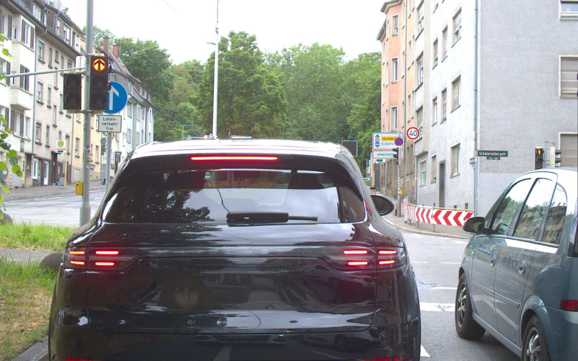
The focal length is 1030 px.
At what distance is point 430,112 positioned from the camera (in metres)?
52.7

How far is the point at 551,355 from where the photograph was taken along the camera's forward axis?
21.0 ft

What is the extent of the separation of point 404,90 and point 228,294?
198ft

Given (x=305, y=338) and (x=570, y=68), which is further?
(x=570, y=68)

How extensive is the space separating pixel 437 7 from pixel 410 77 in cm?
1255

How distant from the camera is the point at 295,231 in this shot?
4949 millimetres

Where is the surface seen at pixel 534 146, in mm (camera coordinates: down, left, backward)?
(-1041, -8633, -36005)

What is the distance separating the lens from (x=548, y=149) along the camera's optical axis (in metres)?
33.4

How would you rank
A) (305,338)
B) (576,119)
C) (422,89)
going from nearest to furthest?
(305,338), (576,119), (422,89)

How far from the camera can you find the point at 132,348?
16.3ft

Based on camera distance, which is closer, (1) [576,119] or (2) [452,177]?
(1) [576,119]

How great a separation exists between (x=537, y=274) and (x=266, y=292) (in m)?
2.68

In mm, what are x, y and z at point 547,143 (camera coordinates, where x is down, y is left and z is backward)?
(-1167, -9092, -35976)

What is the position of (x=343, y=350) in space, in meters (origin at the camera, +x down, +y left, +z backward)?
(0.81, -0.26, -4.85)

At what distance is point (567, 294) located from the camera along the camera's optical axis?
249 inches

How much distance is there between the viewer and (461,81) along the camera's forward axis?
42794mm

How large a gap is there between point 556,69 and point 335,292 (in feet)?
108

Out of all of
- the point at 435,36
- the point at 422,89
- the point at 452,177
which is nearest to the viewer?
the point at 452,177

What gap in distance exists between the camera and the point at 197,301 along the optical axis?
491 cm

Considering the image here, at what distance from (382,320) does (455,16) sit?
41.3 metres

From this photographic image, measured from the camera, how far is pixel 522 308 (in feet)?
22.5

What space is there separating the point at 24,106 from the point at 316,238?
65.4 metres

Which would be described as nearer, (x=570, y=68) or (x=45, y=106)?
(x=570, y=68)
